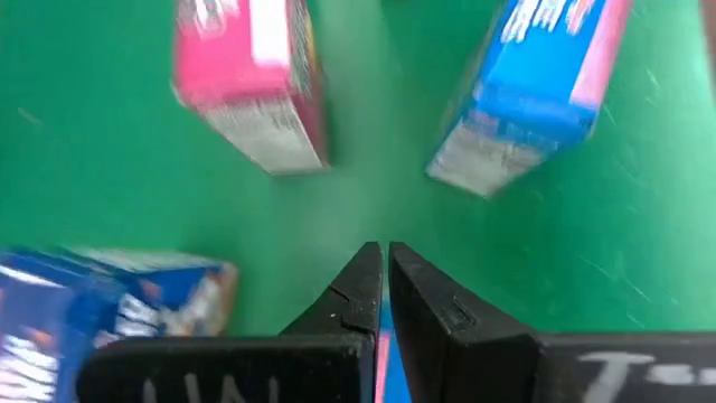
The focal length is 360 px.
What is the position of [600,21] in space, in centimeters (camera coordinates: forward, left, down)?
(11.8, -8.0, -5.8)

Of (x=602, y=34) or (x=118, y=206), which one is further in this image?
(x=118, y=206)

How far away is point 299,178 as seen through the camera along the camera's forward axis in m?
0.243

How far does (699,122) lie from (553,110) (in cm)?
19.5

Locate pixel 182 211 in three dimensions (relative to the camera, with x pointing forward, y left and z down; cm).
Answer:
(24.5, 11.6, 0.7)

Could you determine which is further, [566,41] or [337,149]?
[337,149]

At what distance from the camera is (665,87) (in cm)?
23.8

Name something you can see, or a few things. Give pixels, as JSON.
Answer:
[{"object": "mat", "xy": [385, 269]}]

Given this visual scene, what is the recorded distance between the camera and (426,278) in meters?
0.080

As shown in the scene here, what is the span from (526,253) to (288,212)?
15.4cm

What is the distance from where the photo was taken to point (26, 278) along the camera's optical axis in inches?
4.42

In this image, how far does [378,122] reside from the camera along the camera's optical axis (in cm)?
24.5

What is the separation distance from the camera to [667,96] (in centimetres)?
23.7

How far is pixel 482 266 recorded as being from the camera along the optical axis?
22.9 centimetres

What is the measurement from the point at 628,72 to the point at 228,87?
25.8 centimetres

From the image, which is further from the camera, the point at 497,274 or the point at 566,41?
the point at 497,274

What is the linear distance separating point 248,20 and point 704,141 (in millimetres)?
281

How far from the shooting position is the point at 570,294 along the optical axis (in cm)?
22.3
